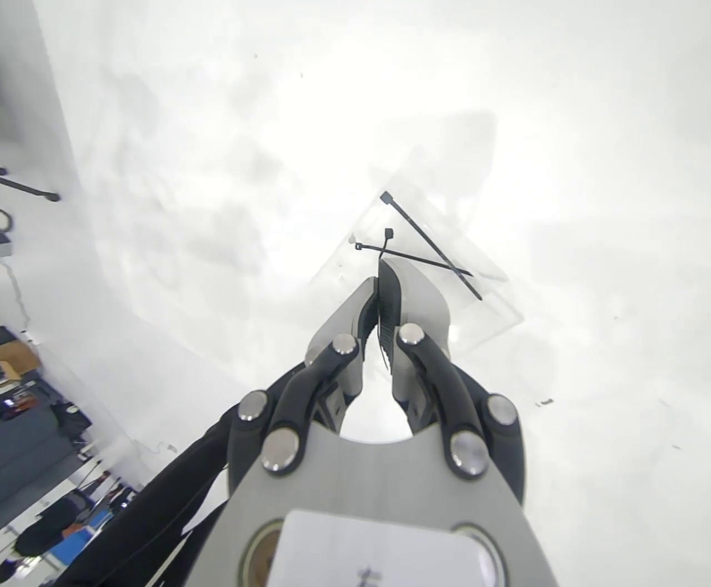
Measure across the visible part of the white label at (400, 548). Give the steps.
True span ≈ 3.8 cm
Endpoints: (277, 548), (480, 548)
Apparent span = 480 − 277 = 203 px
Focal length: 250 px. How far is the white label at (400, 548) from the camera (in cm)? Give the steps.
Distance from the camera = focal length × true span / apparent span = 250 × 3.8 / 203 = 4.7 cm
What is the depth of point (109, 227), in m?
0.27
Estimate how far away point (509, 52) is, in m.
0.11
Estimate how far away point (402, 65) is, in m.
0.13
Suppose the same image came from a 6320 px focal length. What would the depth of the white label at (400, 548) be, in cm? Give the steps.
Distance from the camera = focal length × true span / apparent span = 6320 × 3.8 / 203 = 118.3 cm
